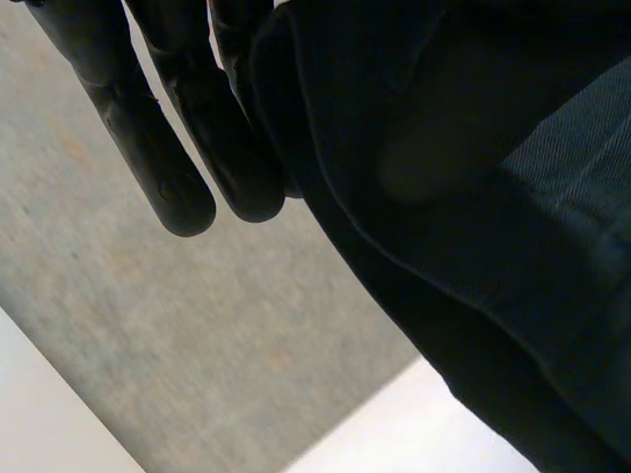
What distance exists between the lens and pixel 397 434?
2.113 feet

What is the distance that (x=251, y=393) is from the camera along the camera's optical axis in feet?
2.38

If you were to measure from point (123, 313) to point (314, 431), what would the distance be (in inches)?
14.15

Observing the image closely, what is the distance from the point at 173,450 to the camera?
2.325ft

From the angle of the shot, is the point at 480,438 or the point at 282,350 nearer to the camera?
the point at 480,438

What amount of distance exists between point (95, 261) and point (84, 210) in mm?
77

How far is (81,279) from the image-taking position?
26.15 inches

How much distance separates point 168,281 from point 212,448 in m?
0.28

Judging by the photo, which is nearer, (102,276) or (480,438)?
(480,438)

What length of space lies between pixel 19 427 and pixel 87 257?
233 mm

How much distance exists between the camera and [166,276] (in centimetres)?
68.8

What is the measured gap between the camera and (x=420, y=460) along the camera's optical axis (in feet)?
1.88

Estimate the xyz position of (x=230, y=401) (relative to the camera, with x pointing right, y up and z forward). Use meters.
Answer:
(-0.135, -0.261, 0.720)

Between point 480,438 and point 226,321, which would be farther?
point 226,321

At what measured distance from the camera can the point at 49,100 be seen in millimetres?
637

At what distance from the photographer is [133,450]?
0.70m

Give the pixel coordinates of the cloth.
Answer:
(493, 175)

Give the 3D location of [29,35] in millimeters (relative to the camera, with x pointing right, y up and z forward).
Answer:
(-405, 286, 626)
